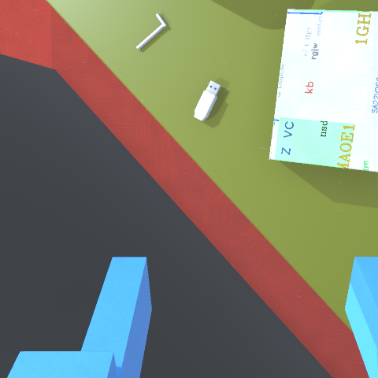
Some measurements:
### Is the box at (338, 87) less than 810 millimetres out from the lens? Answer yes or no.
yes

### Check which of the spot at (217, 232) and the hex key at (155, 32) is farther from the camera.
My answer is the spot at (217, 232).

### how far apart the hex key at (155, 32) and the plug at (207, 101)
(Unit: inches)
3.9 inches

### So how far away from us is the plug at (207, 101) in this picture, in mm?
Somewhere near 461 millimetres.

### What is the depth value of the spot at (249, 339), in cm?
I'd estimate 108.2 centimetres.

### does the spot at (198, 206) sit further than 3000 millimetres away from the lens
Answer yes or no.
no

